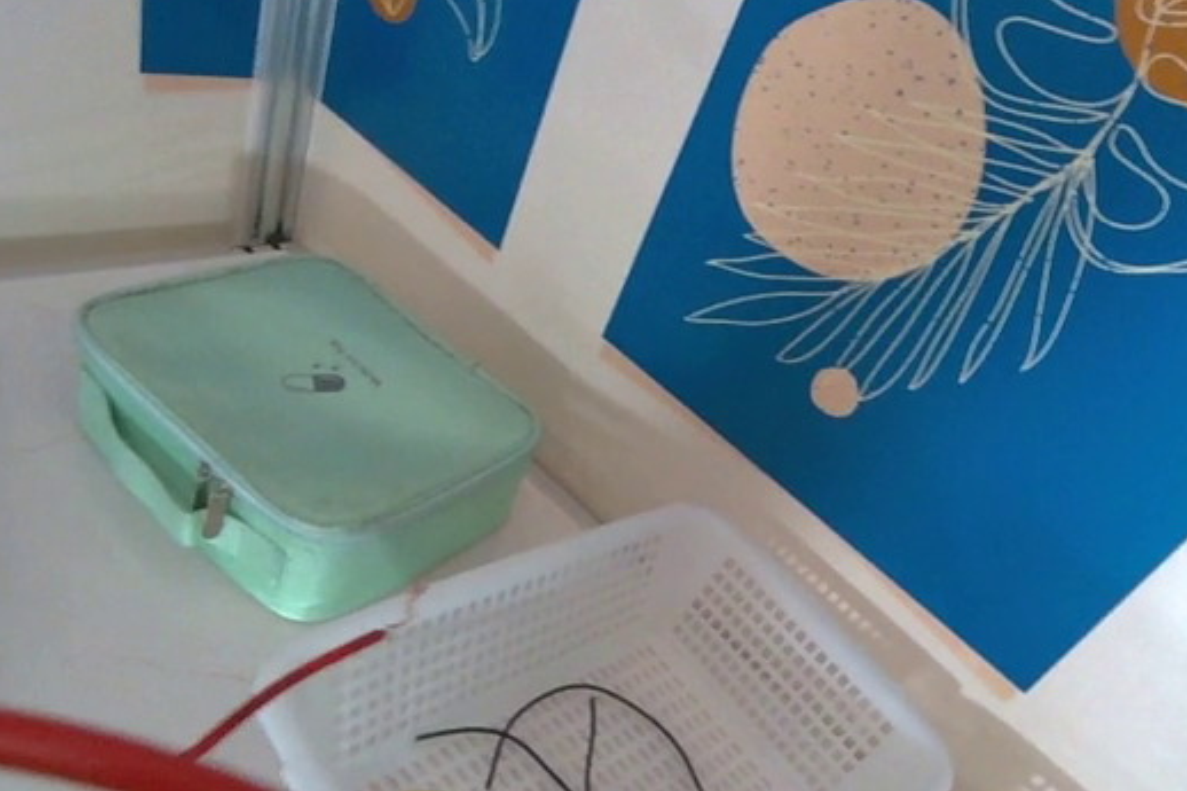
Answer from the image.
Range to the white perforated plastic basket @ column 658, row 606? It's about 66.7 cm away.
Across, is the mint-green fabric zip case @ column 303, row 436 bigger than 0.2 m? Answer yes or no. Yes.
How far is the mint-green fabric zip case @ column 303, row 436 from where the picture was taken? I'd say 56.5 cm.
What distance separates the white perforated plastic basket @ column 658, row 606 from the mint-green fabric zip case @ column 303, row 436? Just about 26.9 cm.
